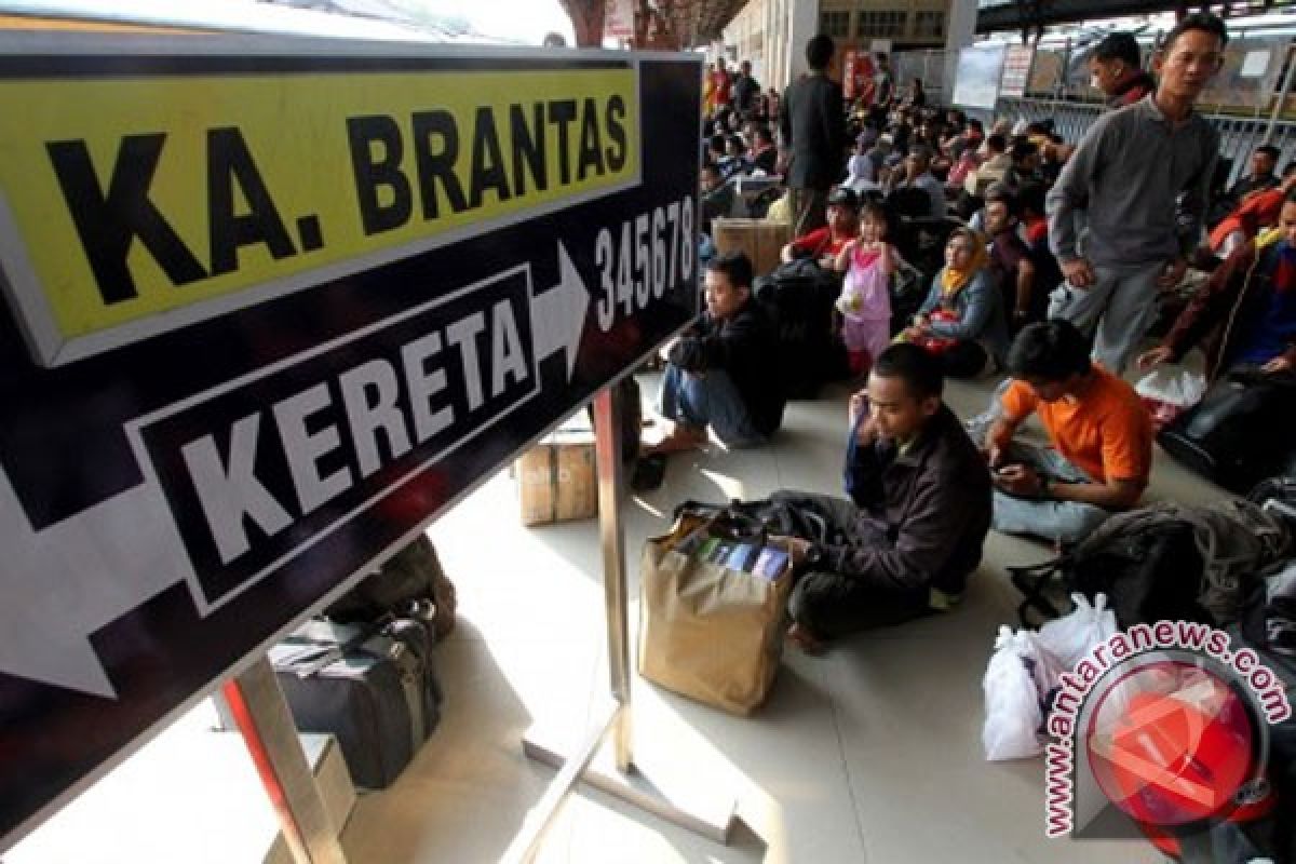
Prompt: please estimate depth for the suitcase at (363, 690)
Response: About 1.89 m.

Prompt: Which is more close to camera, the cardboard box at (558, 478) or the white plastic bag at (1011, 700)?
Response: The white plastic bag is the nearer one.

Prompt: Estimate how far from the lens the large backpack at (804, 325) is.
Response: It's about 3.97 m away.

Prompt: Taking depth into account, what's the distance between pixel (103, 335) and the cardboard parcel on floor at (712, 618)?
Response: Straight line: 1.57 m.

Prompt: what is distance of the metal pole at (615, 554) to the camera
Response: Estimated at 1.69 m.

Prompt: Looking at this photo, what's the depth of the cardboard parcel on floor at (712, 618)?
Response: It's about 2.05 m away.

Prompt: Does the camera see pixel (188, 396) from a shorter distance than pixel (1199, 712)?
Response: Yes.

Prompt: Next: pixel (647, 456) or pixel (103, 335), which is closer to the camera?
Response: Pixel (103, 335) is in front.

